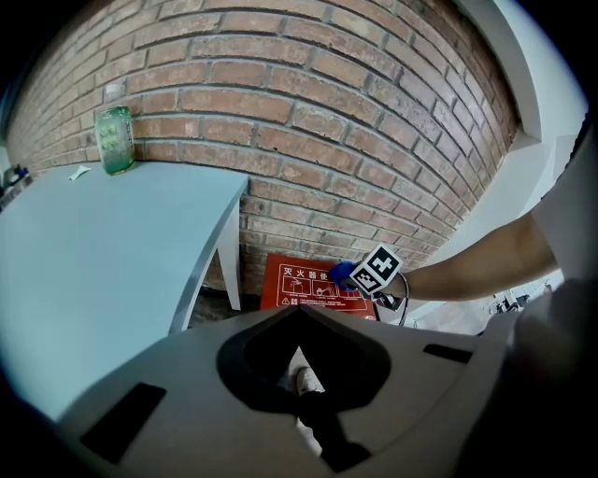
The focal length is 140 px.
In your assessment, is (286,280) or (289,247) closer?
(286,280)

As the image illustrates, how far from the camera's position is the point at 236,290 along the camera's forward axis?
1.806 feet

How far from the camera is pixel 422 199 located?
1.213 feet

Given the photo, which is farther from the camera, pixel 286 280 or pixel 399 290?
pixel 286 280

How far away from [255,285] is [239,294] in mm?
93

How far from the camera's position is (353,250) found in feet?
1.71

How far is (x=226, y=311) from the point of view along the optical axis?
0.72 meters

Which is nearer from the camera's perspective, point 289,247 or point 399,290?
point 399,290

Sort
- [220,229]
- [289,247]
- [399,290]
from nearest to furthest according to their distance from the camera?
[220,229], [399,290], [289,247]

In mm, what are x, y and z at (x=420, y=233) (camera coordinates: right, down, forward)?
(509, -16, 482)

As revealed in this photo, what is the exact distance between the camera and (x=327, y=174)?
12.56 inches

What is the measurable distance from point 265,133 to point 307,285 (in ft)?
1.30

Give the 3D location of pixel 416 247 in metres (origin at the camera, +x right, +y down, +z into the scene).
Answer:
(0.543, 0.047, 0.543)

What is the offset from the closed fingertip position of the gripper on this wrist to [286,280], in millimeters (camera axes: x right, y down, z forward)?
(-42, 68, 280)

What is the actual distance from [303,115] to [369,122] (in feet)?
0.47

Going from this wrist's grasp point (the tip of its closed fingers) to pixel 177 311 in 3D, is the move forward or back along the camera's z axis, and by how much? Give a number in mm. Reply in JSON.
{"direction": "back", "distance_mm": 21}

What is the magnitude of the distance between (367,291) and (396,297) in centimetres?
9.6

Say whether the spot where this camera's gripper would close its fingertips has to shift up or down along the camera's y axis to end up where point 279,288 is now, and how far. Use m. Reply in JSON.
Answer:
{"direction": "down", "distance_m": 0.086}

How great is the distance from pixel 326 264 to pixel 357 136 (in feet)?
1.25

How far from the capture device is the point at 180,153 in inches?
9.77

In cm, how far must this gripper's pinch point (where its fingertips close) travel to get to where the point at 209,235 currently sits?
13.4

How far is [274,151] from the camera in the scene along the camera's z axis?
27.7 cm

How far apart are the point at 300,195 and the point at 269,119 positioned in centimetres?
19.0

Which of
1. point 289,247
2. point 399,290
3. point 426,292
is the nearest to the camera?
point 426,292

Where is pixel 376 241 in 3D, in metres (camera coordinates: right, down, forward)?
(0.291, 0.014, 0.493)

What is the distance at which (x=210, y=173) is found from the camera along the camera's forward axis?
265 millimetres

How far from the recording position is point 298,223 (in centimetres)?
42.3
